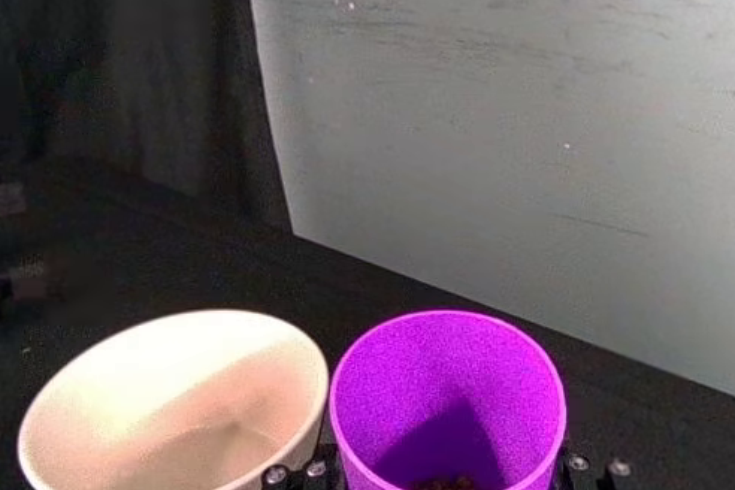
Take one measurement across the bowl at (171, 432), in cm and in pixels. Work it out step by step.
Physical size ≈ 12.7 cm
Edges: (18, 436), (317, 436)
Apparent size = 317 - 18 = 299 px
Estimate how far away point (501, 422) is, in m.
0.156
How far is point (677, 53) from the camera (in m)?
0.598
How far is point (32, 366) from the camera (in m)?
0.422
